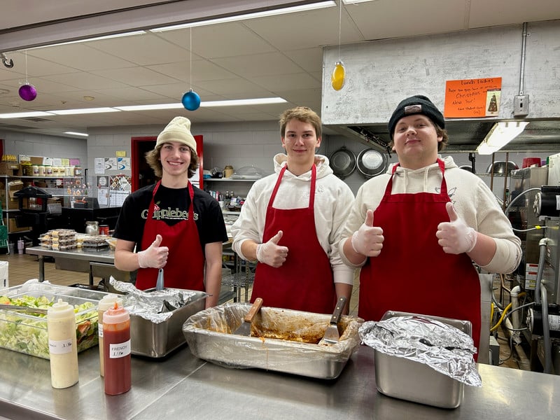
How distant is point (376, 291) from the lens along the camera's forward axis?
5.48 ft

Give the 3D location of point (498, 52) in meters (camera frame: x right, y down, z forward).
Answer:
(1.54, -1.11, 2.72)

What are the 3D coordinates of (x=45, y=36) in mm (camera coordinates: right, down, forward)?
(-881, -654, 1457)

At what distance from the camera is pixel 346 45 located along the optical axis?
315cm

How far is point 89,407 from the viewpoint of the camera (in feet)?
3.36

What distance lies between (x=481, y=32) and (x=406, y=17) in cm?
60

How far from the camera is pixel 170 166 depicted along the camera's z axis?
201 centimetres

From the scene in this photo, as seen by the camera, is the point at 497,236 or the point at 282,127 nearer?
the point at 497,236

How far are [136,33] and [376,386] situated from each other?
3002mm

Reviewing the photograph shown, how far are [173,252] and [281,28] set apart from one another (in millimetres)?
1890

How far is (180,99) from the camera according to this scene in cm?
542

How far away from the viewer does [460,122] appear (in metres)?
2.93

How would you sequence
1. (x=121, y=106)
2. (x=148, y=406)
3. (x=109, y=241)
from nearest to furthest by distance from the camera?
(x=148, y=406), (x=109, y=241), (x=121, y=106)

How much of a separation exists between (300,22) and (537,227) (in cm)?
249

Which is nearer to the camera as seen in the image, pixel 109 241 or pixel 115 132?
pixel 109 241

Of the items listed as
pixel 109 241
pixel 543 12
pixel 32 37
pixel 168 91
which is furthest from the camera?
pixel 168 91

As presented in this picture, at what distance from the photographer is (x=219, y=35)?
3029mm

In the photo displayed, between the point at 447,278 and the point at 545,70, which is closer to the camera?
the point at 447,278

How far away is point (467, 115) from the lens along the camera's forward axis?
2805mm

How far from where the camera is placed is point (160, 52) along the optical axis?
11.4ft

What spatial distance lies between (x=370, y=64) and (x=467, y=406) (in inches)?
105

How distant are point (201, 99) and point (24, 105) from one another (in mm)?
3086

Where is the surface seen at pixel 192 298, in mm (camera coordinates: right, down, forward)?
(-334, 339, 1482)
